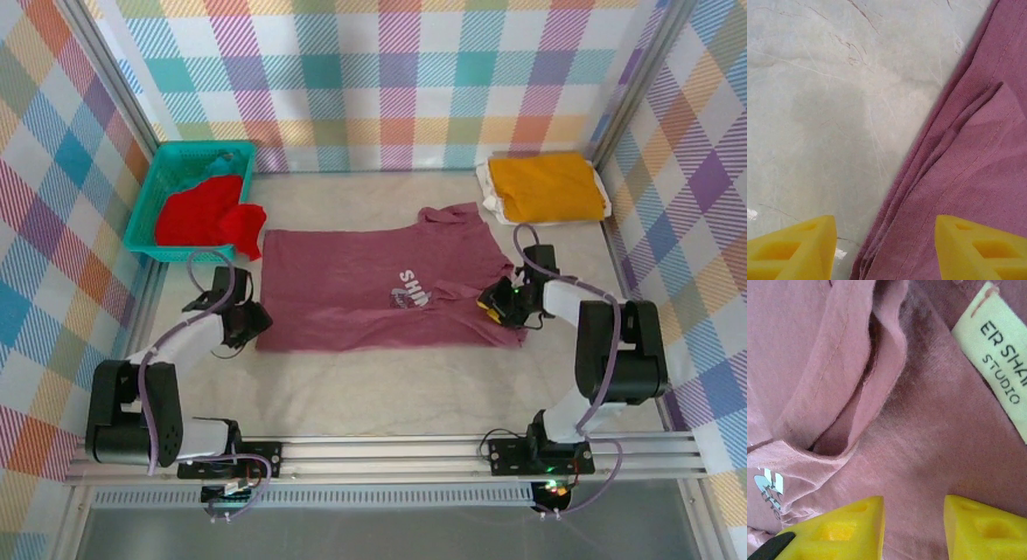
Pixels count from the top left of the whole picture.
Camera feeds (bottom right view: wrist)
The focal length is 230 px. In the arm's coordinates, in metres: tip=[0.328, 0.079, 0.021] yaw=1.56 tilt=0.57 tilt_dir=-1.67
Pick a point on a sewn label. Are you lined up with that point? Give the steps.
Sewn label: pixel (1018, 394)
Spot straight below the gripper: (920, 499)
Offset right in the picture: about 0.031 m
Offset up in the picture: about 0.051 m
Picture right, in the arm's axes = (cos(yaw), sin(yaw)) = (cos(1.56), sin(1.56)) = (0.011, 1.000)
Picture up, in the arm's axes = (-sin(yaw), cos(yaw)) = (-1.000, 0.011)
Move = offset right * picture right + offset up * picture up = 0.031 * (0.011, 1.000) + 0.051 * (-1.000, 0.011) = (-0.051, 0.032) m
New position = tip + move = (0.328, 0.079) + (-0.051, 0.032) = (0.277, 0.111) m
Distance to move = sqrt((-0.051)^2 + 0.032^2) = 0.060 m
Lined up (within 0.02 m)? 0.060 >= 0.02, so no
